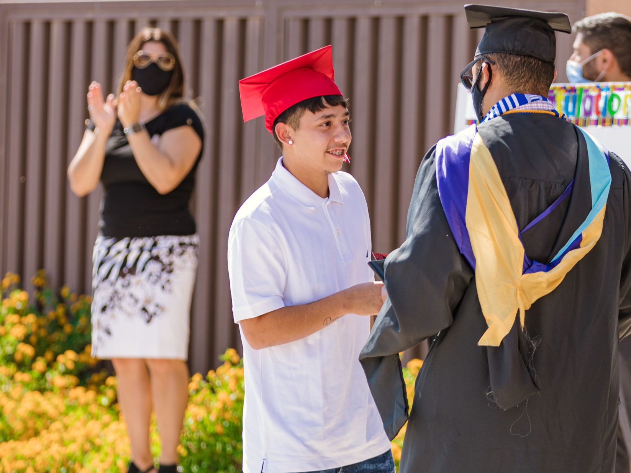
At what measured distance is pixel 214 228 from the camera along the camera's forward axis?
49.2 feet

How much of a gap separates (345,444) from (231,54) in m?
8.05

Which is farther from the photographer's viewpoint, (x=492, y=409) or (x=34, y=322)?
(x=34, y=322)

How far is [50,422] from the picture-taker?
1402cm

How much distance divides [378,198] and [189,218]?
7.32 ft

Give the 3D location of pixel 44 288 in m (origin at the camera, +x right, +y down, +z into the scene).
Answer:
(-1.74, 0.34, 15.73)

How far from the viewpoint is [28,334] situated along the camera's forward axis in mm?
15297

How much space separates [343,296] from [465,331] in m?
0.92

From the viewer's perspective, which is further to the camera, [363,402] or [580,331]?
[363,402]

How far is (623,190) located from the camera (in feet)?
20.0

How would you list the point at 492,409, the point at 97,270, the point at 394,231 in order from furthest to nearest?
the point at 394,231
the point at 97,270
the point at 492,409

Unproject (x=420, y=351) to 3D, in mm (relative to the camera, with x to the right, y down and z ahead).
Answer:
(599, 654, 13894)

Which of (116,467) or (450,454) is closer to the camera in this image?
(450,454)

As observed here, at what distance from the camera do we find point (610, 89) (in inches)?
368

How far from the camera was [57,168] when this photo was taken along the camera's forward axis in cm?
1576

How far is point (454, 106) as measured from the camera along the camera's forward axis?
13901 mm

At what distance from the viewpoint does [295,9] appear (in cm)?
1444

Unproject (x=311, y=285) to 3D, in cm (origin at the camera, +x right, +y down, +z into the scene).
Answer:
(-1, 14, 698)

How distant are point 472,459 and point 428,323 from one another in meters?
0.34

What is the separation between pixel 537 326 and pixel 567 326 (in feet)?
0.24

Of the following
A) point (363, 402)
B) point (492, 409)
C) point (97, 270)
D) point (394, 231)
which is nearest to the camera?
point (492, 409)

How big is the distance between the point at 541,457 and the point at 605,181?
707 mm

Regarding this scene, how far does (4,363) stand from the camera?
49.2 feet
